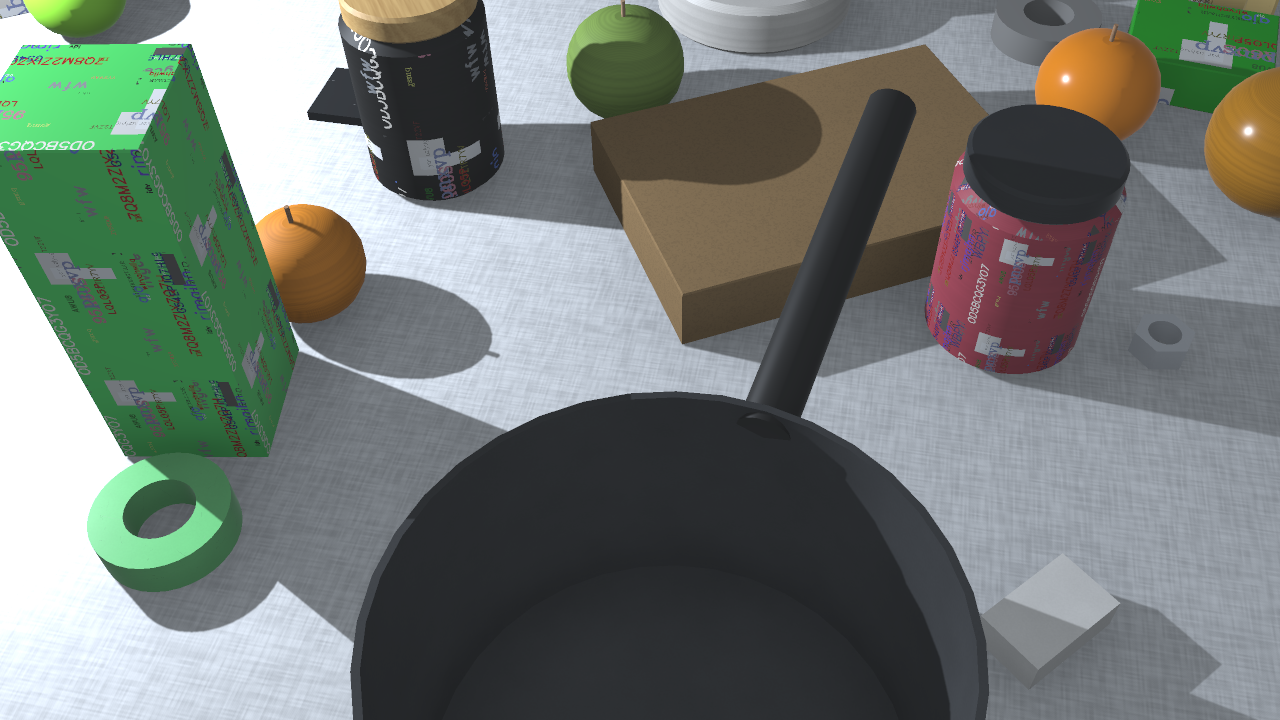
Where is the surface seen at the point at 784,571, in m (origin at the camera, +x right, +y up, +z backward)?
(0.061, -0.089, -0.506)

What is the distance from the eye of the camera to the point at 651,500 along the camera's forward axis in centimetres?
49.2

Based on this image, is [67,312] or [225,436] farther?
[225,436]

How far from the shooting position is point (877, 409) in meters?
0.59

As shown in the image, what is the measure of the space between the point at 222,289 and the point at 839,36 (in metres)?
0.46

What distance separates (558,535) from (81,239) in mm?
222

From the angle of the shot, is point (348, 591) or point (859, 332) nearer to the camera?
point (348, 591)

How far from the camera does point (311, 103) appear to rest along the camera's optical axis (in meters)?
0.77

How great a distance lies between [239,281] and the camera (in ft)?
1.77

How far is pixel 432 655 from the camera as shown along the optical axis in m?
0.46

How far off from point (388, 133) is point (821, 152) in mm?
239

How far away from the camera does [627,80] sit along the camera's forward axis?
700 mm

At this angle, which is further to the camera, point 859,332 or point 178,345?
point 859,332

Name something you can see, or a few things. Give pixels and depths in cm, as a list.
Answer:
- box [769,182]: 64.8 cm

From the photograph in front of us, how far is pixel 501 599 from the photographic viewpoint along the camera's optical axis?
0.49 metres

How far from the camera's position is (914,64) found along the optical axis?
716mm

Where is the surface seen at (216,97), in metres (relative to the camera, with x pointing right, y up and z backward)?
(-0.272, 0.169, -0.774)

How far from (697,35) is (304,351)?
0.34 m
